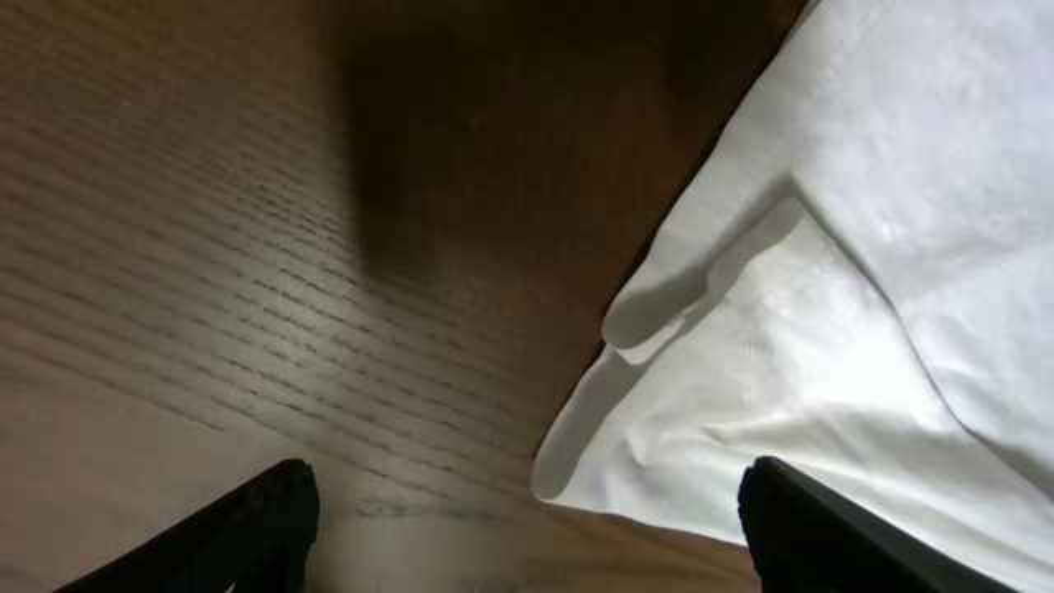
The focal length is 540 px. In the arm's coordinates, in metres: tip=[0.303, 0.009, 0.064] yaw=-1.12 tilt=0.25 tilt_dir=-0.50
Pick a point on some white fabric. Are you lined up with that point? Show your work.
White fabric: pixel (829, 323)
Going straight down, the gripper lands at: (479, 331)
Offset right in the picture: about 0.123 m
Offset up in the picture: about -0.004 m
Picture right, in the arm's axes = (cos(yaw), sin(yaw)) = (cos(-1.12), sin(-1.12)) = (0.436, -0.900)
Picture up, in the arm's axes = (-sin(yaw), cos(yaw)) = (0.900, 0.436)
Move = offset right * picture right + offset up * picture up = 0.123 * (0.436, -0.900) + (-0.004) * (0.900, 0.436) = (0.050, -0.112) m
Target = tip + move = (0.303, 0.009) + (0.050, -0.112) = (0.353, -0.103) m
Length of the move = sqrt(0.050^2 + (-0.112)^2) = 0.123 m
Lined up (within 0.02 m)? 0.123 >= 0.02, so no
